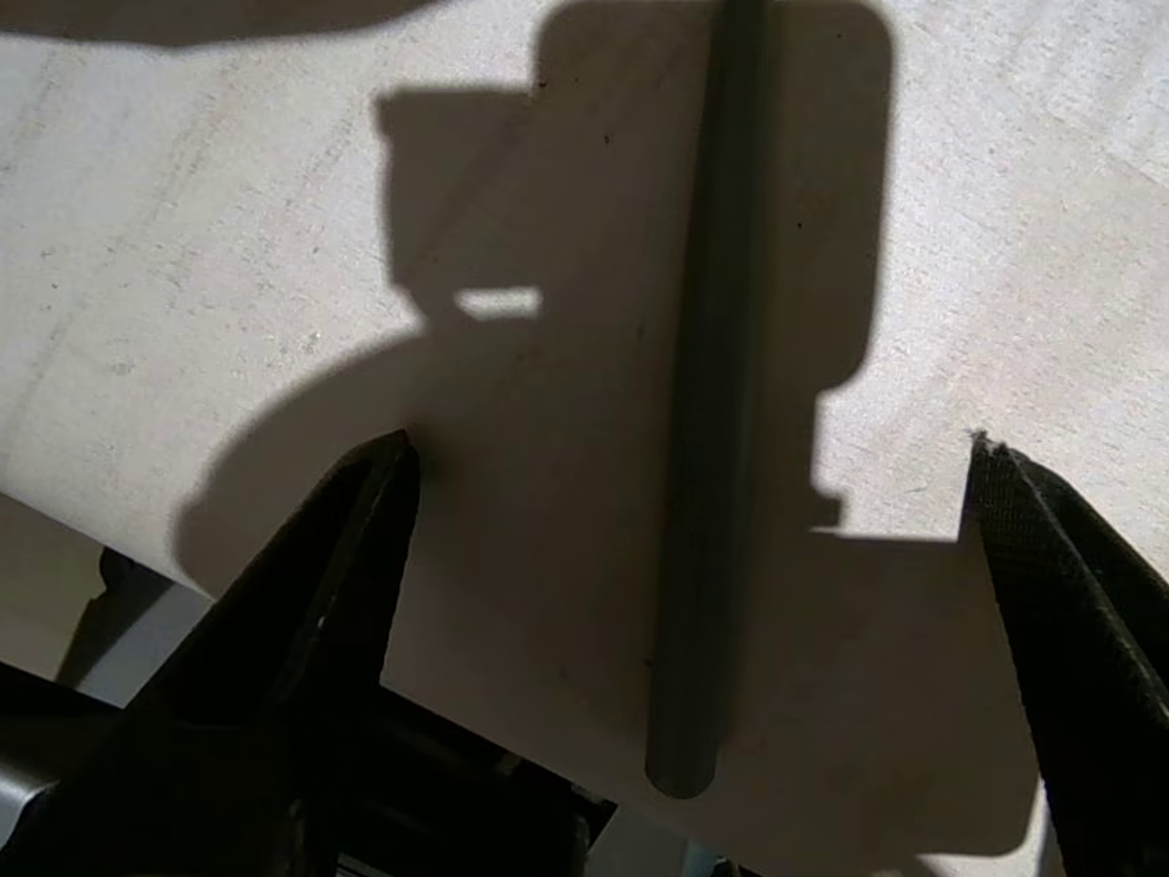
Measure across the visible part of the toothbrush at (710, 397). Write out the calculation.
Real size ≈ 1.1 cm
Endpoints: (672, 395), (752, 401)
Size in the image = √((752 - 672)² + (401 - 395)²) = 80 px
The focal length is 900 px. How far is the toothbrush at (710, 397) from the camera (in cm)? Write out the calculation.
Depth = focal length · real size / size in the image = 900 · 1.1 / 80 = 12.4 cm
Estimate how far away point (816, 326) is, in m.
0.120
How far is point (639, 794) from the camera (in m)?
0.146
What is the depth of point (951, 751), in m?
0.139
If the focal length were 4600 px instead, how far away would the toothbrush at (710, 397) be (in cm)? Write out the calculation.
Depth = focal length · real size / size in the image = 4600 · 1.1 / 80 = 63.2 cm
